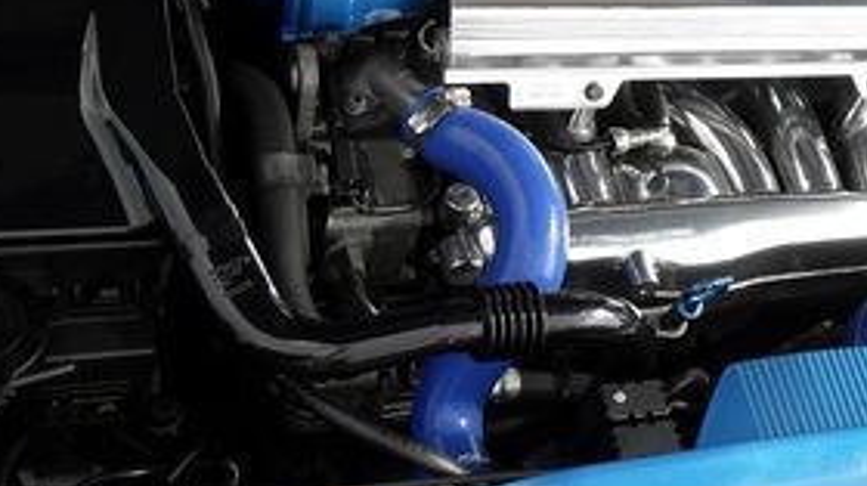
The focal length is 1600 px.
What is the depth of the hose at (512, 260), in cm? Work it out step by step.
Endpoints: (481, 109), (474, 469)
Physical size ≈ 25.8 cm
Size in the image = sqrt((481 - 474)^2 + (469 - 109)^2) = 360 px
Depth = focal length * physical size / size in the image = 1600 * 25.8 / 360 = 114.7 cm
